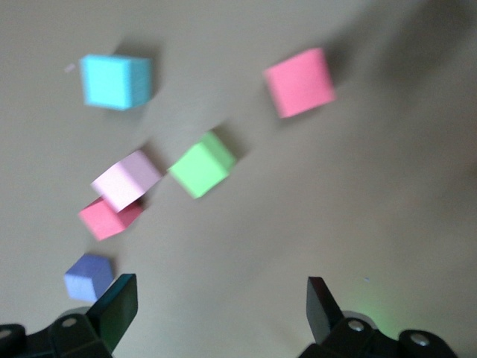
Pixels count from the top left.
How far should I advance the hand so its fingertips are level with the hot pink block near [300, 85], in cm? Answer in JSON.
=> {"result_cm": 18.0}
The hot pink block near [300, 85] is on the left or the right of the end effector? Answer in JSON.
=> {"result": "right"}
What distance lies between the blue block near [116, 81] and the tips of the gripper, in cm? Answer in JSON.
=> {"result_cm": 31.2}
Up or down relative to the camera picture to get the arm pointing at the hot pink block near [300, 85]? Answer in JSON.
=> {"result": "up"}
